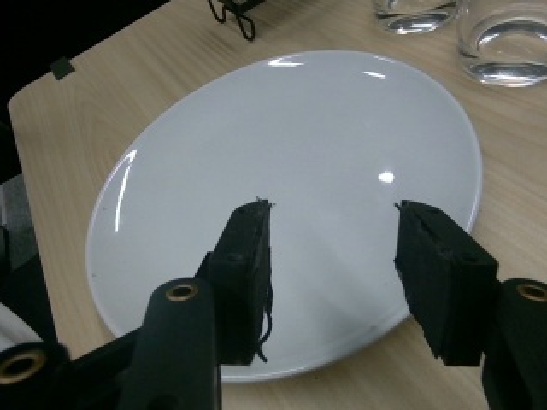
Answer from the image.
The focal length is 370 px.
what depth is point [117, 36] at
~42.7 cm
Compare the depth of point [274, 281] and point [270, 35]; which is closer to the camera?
point [274, 281]
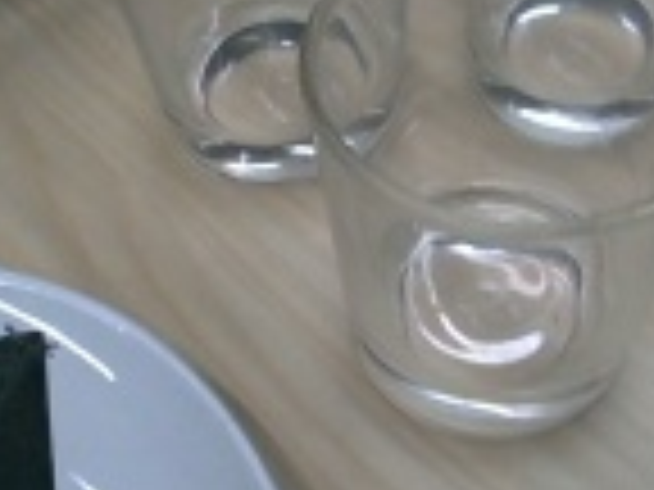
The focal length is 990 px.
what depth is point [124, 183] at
~26.6 cm
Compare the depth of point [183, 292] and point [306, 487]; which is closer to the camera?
point [306, 487]
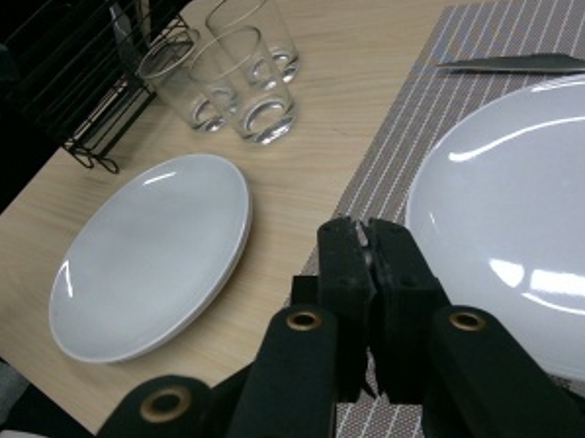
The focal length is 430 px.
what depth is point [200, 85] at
~37.0 cm
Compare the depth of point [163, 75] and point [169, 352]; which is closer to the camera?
point [169, 352]
